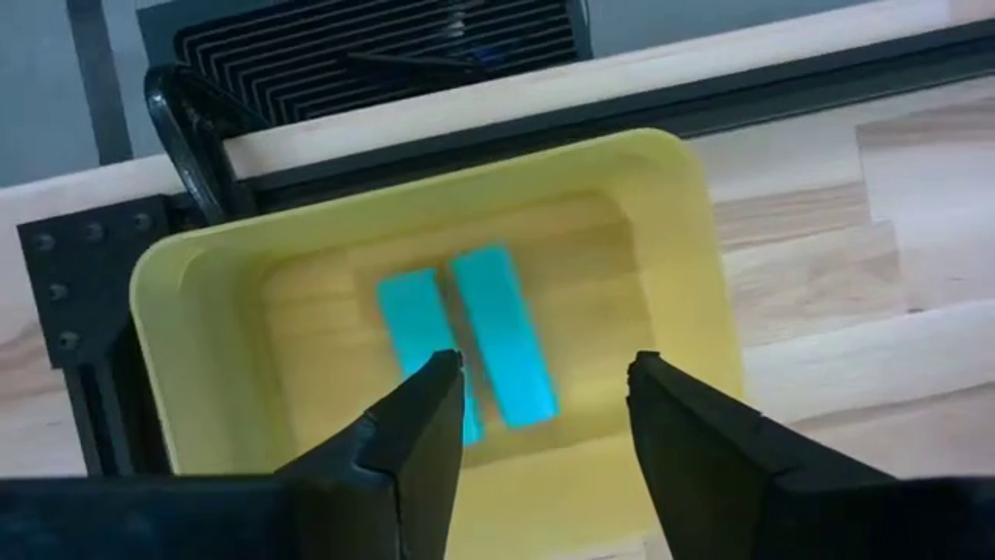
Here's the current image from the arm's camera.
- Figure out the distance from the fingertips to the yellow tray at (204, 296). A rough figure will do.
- 0.15 meters
